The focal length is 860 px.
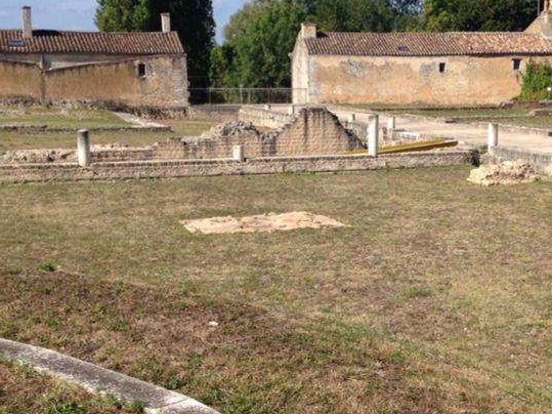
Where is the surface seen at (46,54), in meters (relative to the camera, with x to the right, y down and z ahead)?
(-11.69, -7.79, 45.90)

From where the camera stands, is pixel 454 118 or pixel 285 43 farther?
pixel 285 43

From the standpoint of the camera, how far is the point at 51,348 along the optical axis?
20.7ft

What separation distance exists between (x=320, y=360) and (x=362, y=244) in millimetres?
5218

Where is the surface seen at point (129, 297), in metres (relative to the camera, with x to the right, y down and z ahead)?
(-1.30, 0.81, 7.84)

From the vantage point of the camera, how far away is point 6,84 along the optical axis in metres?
44.1

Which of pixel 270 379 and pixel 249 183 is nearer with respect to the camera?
pixel 270 379

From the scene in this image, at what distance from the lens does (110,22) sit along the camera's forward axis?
56009 millimetres

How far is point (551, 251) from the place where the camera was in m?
10.6

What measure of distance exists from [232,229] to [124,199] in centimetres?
378

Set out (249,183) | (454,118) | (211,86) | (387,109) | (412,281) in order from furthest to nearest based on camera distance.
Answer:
(211,86), (387,109), (454,118), (249,183), (412,281)

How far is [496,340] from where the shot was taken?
7097 mm

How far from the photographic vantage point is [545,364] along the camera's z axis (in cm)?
652

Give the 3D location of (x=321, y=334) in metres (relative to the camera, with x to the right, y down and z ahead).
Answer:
(0.36, 1.02, 6.87)

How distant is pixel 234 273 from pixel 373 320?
2344 millimetres

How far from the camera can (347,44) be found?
4768 cm

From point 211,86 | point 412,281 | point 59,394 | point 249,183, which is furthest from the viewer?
point 211,86

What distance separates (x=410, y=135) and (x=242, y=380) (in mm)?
20202

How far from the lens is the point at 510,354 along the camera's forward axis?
6754 mm

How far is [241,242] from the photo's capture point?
37.4 ft

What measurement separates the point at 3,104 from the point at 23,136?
15.3m

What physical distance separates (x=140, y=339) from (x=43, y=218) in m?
7.30
